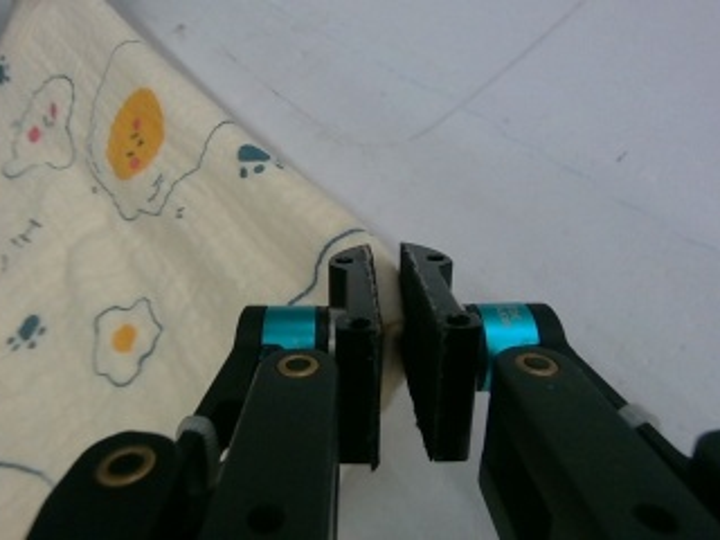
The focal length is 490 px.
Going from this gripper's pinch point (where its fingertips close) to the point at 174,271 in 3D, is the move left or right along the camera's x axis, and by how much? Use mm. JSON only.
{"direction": "left", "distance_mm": 70}

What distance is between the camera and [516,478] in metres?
0.07

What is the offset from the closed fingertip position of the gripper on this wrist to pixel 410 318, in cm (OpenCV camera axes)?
(0.7, 0.3, -1.7)

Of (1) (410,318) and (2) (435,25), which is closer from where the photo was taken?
(1) (410,318)

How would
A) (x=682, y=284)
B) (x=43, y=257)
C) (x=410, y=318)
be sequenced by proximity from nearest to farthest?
1. (x=410, y=318)
2. (x=682, y=284)
3. (x=43, y=257)

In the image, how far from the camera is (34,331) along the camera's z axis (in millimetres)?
177

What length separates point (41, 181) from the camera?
226 millimetres

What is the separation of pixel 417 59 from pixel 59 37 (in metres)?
0.20

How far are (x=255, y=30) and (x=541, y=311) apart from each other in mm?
212

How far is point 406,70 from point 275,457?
17.3 centimetres

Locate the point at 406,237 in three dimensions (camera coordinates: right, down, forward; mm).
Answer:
(14, -10, 155)

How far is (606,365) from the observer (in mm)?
122

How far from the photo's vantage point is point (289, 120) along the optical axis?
0.20m

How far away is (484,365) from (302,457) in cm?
3.8

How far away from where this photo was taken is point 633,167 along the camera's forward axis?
0.15 m

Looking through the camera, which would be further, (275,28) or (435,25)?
(275,28)

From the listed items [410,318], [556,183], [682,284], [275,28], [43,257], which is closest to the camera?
[410,318]

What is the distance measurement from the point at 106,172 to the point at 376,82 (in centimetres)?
12.6

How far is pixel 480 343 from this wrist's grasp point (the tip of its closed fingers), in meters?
0.04

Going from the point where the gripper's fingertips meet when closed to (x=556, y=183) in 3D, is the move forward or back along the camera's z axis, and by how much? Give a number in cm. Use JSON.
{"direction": "forward", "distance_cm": 3.8}

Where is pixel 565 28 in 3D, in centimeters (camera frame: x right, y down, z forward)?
(7.5, -8.8, 18.1)

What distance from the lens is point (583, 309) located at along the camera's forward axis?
130 millimetres

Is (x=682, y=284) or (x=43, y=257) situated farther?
(x=43, y=257)

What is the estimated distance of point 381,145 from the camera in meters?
0.18

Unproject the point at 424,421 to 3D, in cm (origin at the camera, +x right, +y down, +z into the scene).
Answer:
(1.1, 2.6, 8.6)

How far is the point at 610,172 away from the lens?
5.83 inches
